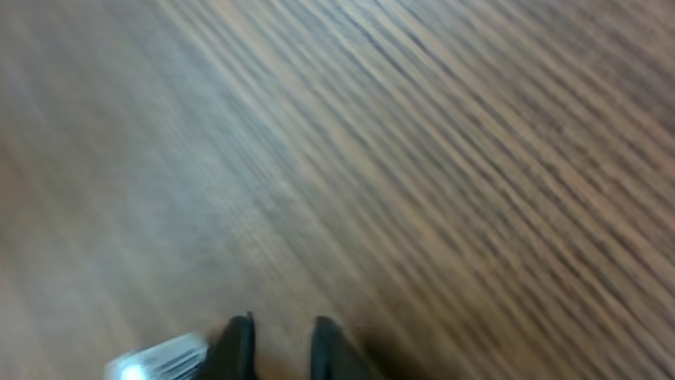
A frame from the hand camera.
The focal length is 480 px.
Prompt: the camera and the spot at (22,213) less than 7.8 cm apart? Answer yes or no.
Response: No

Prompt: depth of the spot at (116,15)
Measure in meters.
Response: 0.130 m

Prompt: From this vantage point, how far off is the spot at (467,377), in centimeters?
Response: 9.9 cm

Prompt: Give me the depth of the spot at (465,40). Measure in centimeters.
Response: 9.1 cm

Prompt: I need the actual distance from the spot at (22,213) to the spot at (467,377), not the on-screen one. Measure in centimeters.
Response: 15.6 cm

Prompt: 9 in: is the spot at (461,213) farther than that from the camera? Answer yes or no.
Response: No

